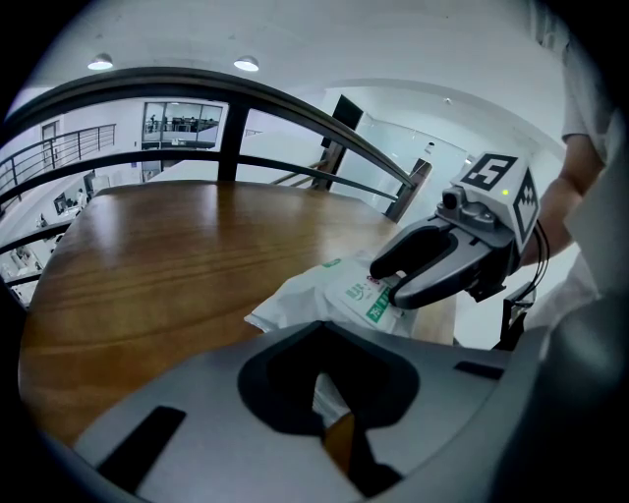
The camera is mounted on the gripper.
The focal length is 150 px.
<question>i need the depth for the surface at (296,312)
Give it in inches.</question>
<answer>4.8 in</answer>
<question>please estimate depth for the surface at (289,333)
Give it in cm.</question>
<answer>8.0 cm</answer>
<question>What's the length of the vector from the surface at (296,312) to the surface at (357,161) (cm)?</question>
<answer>447.4 cm</answer>
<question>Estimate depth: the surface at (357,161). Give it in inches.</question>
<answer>143.5 in</answer>
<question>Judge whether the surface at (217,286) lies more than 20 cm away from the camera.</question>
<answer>no</answer>
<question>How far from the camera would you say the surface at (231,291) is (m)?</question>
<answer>0.143 m</answer>
